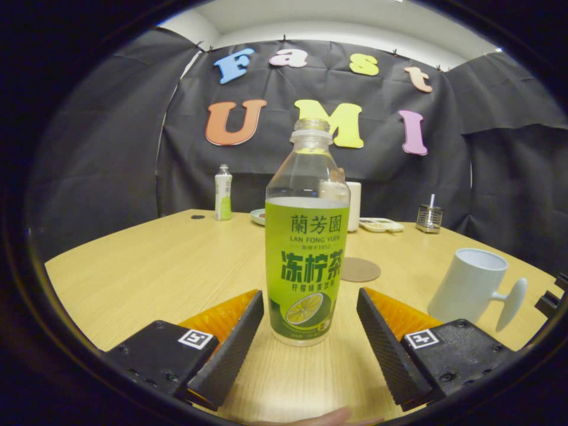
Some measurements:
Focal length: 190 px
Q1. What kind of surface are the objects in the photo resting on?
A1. They are resting on a light wooden table.

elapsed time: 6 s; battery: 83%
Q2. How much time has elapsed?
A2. The elapsed time is 6 s.

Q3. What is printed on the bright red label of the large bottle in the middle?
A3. The label is green, not red.

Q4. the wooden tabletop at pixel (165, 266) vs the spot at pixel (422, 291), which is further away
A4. The wooden tabletop at pixel (165, 266)

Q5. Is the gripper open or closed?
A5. The gripper is open.

